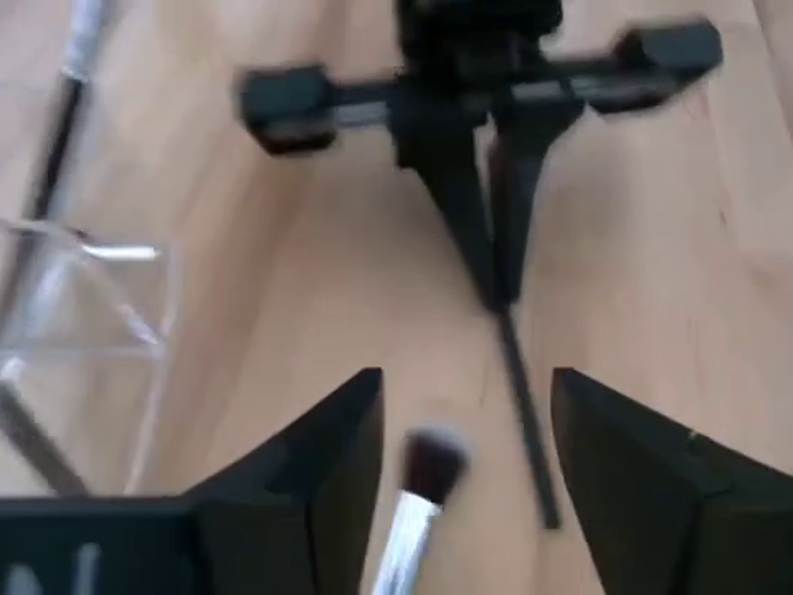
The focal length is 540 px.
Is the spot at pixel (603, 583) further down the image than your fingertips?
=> yes
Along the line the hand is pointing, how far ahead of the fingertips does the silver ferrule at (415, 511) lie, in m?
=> 0.038 m
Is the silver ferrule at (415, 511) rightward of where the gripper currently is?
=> no
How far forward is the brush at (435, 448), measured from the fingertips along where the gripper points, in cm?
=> 5.3 cm
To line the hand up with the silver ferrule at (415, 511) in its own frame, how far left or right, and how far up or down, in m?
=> 0.012 m to the left and 0.062 m down
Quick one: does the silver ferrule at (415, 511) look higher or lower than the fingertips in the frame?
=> lower
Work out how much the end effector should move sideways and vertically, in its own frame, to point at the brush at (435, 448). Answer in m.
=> 0.006 m to the left and 0.050 m down
